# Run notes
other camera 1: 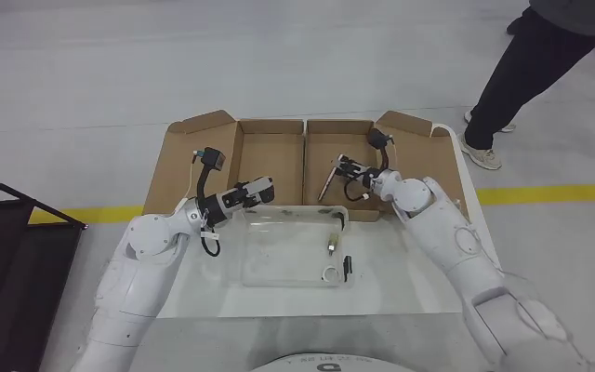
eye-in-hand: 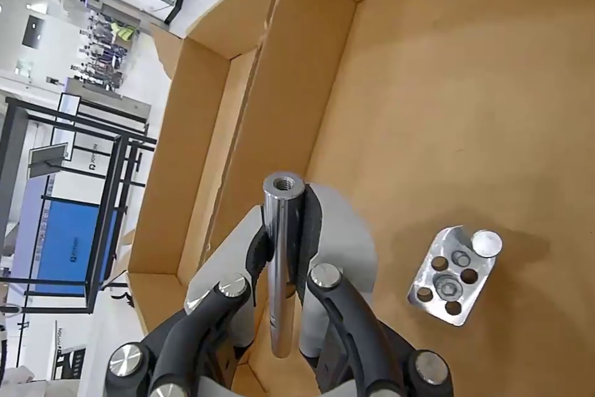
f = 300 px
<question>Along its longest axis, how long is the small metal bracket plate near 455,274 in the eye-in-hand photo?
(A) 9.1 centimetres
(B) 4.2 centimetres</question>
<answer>(B) 4.2 centimetres</answer>
